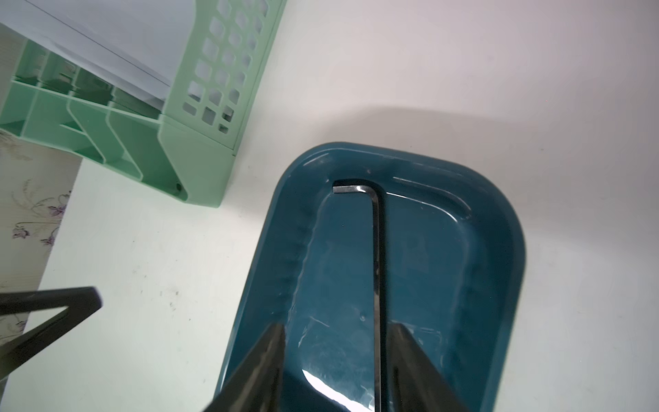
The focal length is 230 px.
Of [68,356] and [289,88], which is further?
[68,356]

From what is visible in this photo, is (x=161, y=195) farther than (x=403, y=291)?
Yes

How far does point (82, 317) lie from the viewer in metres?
0.15

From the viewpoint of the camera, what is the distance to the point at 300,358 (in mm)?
218

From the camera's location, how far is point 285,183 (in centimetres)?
18.3

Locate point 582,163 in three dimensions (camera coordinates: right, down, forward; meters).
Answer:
(0.190, -0.029, 0.173)

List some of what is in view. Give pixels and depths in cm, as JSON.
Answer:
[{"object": "plain black hex key", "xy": [378, 267], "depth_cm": 20.2}, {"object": "storage box", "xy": [515, 249], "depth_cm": 12.7}]

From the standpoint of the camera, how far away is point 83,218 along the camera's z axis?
359 millimetres

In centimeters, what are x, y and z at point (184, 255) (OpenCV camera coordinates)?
(-17.9, 5.8, 28.4)

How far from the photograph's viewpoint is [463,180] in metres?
0.15

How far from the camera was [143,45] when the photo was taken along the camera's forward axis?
0.729 ft

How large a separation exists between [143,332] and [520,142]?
17.56 inches

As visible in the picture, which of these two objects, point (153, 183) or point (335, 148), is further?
point (153, 183)

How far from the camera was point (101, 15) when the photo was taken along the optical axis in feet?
0.66

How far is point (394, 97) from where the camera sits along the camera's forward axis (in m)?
0.23

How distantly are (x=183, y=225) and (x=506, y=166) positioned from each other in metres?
0.35

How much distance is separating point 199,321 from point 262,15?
34.2cm

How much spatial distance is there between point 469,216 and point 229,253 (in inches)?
9.61
